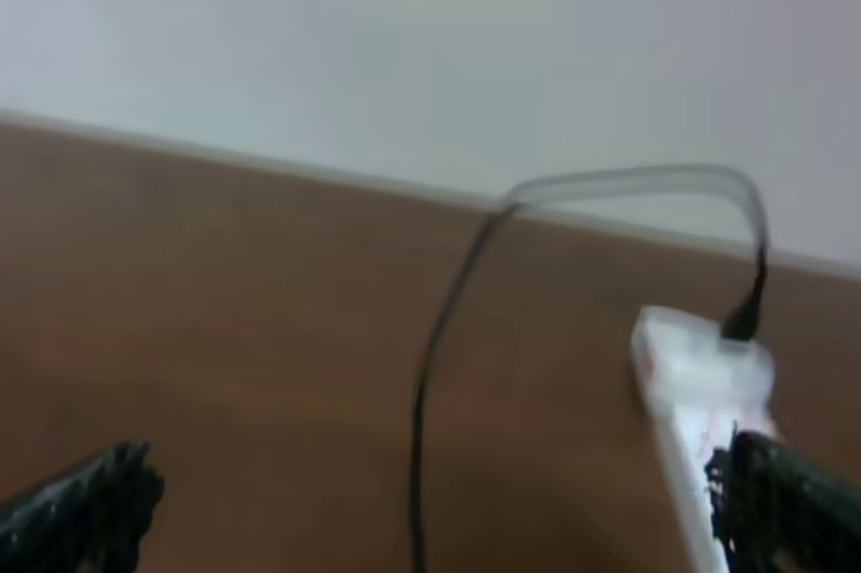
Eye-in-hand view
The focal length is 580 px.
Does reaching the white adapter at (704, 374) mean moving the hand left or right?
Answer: Right, judging by the image.
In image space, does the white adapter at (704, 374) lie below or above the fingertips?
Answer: The white adapter at (704, 374) appears above the fingertips in the 2D image.
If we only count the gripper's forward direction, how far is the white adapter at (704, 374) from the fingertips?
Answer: 7.7 inches forward.
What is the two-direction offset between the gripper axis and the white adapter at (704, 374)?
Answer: You'd move 6.1 inches right and 4.2 inches down.
